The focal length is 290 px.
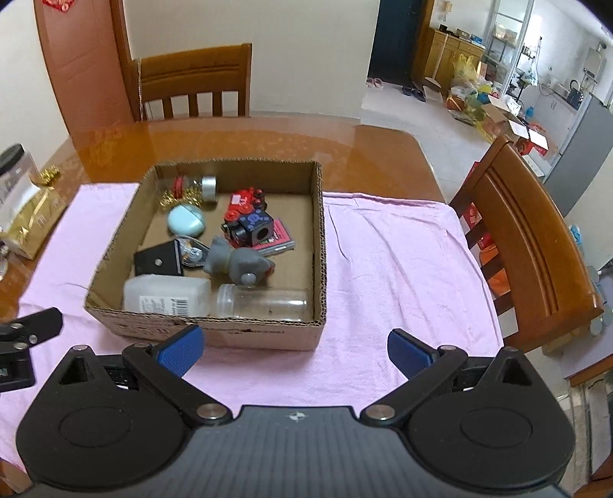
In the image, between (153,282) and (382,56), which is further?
(382,56)

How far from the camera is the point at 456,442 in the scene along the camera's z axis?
1.77 inches

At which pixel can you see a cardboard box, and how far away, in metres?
[320, 249], 0.291 metres

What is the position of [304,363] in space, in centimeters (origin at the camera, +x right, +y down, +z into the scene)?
(0.7, 10.9, 29.6)

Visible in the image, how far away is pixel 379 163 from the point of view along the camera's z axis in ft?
1.678

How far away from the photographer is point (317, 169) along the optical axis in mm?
371

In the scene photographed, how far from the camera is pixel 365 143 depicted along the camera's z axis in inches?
21.69

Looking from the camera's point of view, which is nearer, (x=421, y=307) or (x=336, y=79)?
(x=421, y=307)

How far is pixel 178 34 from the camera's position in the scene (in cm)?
136.8

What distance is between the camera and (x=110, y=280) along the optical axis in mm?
280

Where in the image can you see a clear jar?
(264, 302)

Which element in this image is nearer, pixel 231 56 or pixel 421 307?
pixel 421 307

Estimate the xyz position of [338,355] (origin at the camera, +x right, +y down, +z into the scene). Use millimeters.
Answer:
(45, 103, 303)

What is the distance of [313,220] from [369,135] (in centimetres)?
31.5

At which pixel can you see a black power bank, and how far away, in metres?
(159, 261), 0.313 metres

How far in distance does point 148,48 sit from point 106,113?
57.8cm

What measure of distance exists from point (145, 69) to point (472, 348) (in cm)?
102.2

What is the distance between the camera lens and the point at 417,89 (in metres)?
2.746

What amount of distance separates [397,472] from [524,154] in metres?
3.435

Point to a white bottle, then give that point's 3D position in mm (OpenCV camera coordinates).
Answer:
(166, 293), at (-126, 29, 252)

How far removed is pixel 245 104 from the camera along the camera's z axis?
75.9cm
